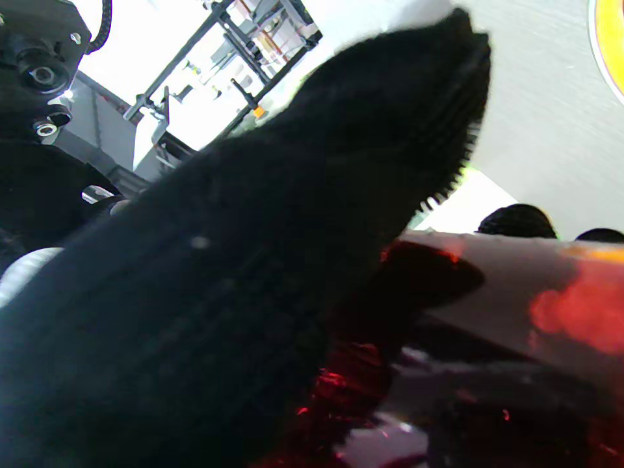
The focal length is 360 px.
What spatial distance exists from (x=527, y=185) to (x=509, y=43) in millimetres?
215

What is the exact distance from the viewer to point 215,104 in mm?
2079

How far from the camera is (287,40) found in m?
1.753

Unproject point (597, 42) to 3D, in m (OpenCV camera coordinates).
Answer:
(0.153, -0.102, 0.181)

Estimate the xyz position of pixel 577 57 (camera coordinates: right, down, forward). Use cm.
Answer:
(17.5, -11.6, 22.5)

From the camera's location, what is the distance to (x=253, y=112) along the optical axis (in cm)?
103.0

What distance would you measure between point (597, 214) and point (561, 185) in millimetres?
47

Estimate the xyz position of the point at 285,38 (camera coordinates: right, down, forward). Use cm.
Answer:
(-12.1, -93.1, 174.8)

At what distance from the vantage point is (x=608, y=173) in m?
0.274

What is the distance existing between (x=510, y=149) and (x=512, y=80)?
4.78 inches

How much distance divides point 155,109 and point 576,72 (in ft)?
6.392

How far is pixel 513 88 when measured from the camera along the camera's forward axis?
31.6cm

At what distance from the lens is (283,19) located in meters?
1.696

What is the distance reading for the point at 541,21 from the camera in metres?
0.232

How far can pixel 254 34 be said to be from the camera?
1.725 meters

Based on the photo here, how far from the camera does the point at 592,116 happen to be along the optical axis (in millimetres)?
247
